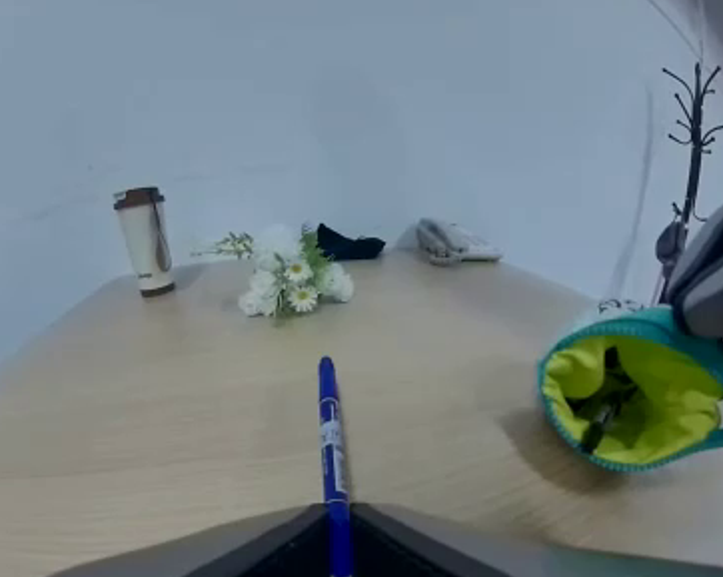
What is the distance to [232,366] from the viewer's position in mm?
265

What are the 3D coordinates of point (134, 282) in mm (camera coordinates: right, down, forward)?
(-516, -37, 601)

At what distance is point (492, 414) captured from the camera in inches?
8.11

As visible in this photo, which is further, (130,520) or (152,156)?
(152,156)

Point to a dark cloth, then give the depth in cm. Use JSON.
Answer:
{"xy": [350, 248], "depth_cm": 73.6}

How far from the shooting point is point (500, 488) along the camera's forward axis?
0.461 ft

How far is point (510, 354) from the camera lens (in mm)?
299

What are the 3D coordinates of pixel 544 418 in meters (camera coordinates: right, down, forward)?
(0.144, 0.094, 0.200)

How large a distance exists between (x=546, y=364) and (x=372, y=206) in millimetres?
745

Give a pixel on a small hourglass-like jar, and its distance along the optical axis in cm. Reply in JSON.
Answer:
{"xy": [142, 236], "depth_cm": 44.8}

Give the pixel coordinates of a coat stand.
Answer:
[694,140]

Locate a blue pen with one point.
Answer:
(332, 458)

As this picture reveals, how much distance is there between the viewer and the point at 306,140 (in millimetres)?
750

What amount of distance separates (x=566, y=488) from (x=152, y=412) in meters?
0.302

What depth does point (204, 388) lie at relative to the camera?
22.9 cm

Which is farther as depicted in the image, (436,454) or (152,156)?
(152,156)

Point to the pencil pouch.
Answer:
[638,396]

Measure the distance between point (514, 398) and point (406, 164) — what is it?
75.3 centimetres

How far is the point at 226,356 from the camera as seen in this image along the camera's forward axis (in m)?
0.283

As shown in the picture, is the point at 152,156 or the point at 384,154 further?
the point at 384,154

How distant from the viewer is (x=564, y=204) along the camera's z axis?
3.457 ft

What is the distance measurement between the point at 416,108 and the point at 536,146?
17.88 inches
